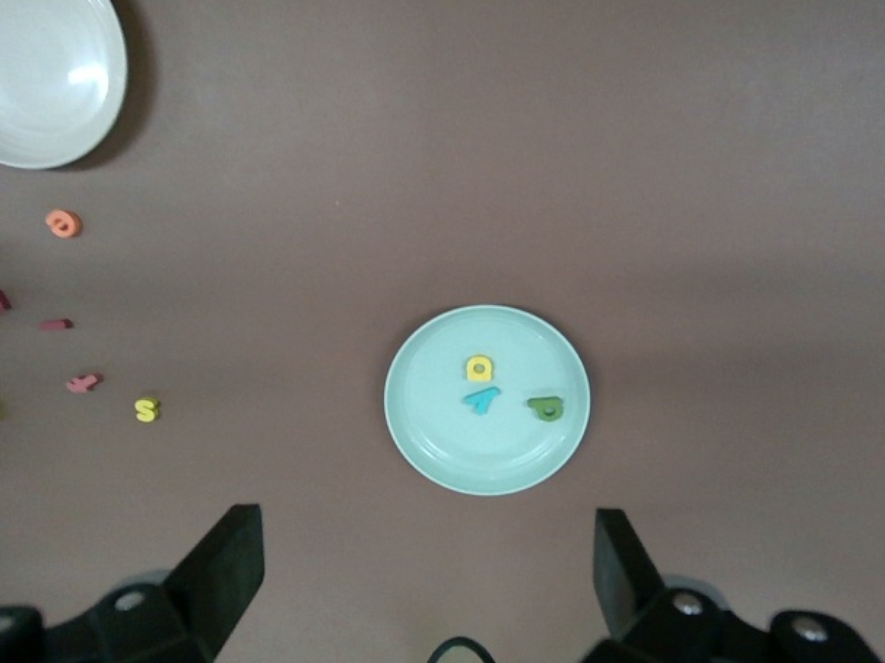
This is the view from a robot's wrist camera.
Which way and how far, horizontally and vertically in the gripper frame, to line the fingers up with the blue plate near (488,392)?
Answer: You'd move 1.3 in right and 2.4 in down.
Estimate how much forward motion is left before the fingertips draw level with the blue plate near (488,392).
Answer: Approximately 15.4 in.
